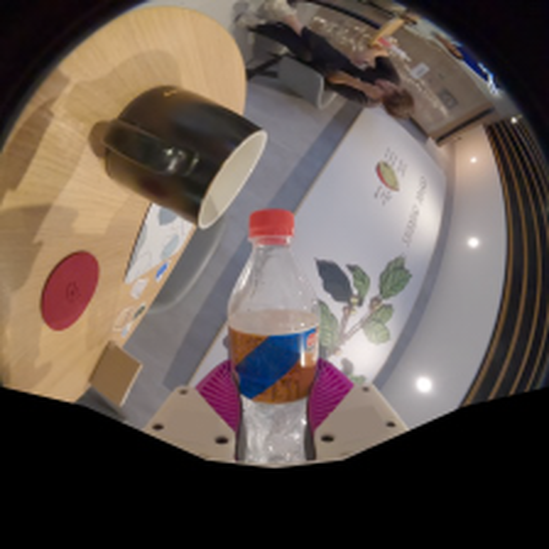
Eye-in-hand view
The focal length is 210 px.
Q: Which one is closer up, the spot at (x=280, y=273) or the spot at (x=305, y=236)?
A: The spot at (x=280, y=273)
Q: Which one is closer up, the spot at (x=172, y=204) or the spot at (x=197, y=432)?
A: The spot at (x=197, y=432)
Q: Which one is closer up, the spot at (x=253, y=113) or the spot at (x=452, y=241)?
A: The spot at (x=253, y=113)
